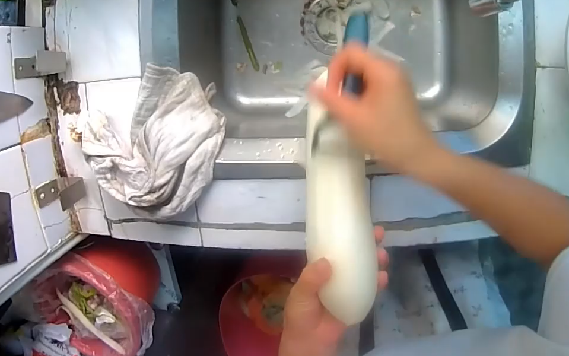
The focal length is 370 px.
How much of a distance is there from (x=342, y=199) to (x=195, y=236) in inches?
9.62

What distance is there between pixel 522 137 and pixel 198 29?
520mm

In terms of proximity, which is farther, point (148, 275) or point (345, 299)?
point (148, 275)

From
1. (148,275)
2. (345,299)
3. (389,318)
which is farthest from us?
(148,275)

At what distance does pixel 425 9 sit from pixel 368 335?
1.790 feet

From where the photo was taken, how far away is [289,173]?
0.451 m

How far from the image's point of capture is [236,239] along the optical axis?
1.620ft

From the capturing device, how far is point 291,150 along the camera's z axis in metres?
0.451

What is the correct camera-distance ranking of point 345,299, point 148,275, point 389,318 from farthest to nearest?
point 148,275, point 389,318, point 345,299

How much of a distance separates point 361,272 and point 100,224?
39.8cm

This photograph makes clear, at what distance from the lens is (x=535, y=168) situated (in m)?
0.418

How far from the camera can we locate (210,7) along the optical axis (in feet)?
1.830

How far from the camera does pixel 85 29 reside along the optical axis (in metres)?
0.420

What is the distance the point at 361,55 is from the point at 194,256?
76.5cm

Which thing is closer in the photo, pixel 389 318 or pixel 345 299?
pixel 345 299

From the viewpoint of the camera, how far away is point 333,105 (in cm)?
31.1

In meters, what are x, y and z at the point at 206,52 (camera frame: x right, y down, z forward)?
(-0.136, -0.210, 0.590)

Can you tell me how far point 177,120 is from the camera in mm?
432

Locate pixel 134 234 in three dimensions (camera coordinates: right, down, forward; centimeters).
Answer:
(-22.2, 8.9, 50.7)

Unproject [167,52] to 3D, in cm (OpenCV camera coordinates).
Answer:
(-15.1, -15.3, 42.7)

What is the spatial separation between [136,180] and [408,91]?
1.026 feet

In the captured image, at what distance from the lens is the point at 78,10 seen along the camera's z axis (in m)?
0.412
